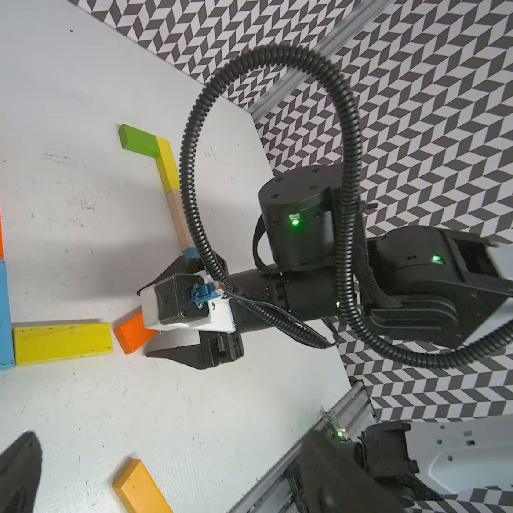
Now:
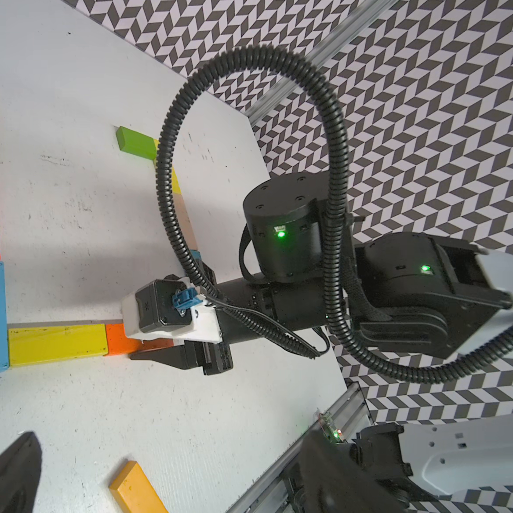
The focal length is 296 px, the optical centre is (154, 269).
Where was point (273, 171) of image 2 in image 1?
[276, 168]
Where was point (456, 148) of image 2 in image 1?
[463, 144]
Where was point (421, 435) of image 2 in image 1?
[428, 433]
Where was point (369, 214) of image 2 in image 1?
[373, 212]
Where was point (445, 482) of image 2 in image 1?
[452, 480]
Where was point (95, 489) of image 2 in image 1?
[99, 488]
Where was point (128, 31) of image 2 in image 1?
[130, 28]
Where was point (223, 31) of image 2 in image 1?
[225, 27]
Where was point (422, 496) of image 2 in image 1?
[427, 494]
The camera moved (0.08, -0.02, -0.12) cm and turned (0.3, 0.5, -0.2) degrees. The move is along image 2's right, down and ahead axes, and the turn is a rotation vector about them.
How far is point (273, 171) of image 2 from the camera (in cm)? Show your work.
In image 1: (276, 168)
Lens distortion: small, but non-square pixels can throw off triangulation
Depth ≈ 82.7 cm
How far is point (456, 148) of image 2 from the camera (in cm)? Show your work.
In image 1: (463, 144)
Lens distortion: small, but non-square pixels can throw off triangulation
Depth ≈ 57.2 cm
